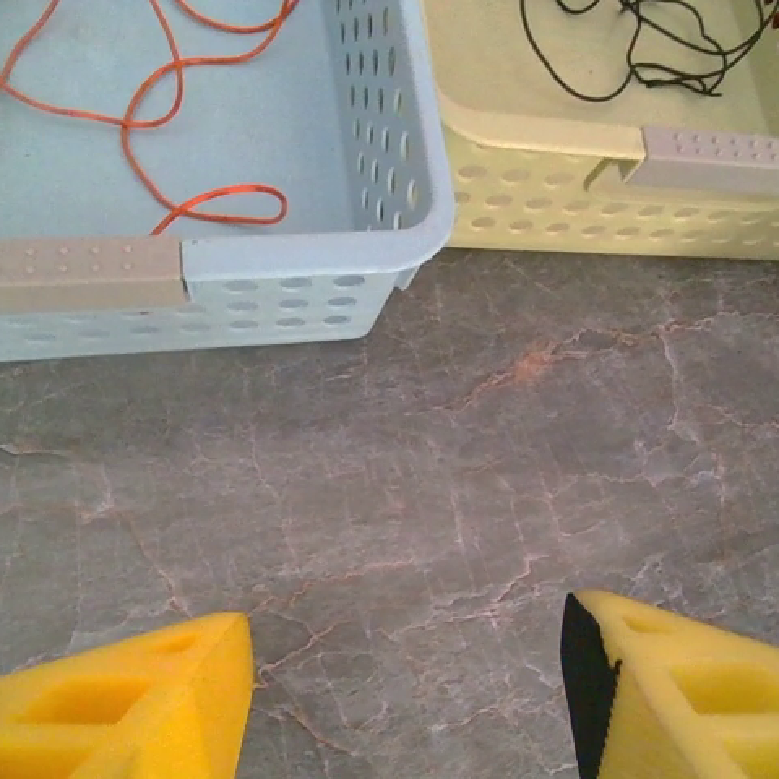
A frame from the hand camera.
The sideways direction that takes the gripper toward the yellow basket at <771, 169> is right.
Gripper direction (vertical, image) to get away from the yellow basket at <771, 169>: down.
